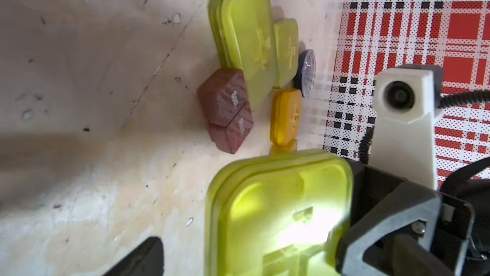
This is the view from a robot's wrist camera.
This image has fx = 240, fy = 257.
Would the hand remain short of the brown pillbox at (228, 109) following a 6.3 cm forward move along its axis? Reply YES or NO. YES
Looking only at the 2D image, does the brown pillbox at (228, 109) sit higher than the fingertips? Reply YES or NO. YES
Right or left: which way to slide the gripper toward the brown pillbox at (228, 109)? left
